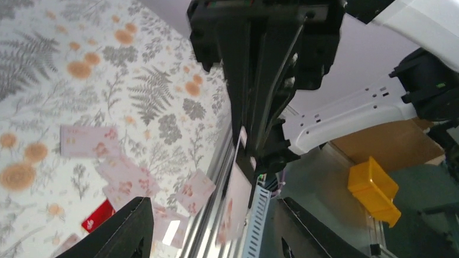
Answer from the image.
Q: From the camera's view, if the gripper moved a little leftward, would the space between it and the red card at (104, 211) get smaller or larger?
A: smaller
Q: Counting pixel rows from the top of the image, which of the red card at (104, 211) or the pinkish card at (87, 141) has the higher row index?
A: the red card
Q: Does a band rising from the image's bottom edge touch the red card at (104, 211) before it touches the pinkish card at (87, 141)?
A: yes
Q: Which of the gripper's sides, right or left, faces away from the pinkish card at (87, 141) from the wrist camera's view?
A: right
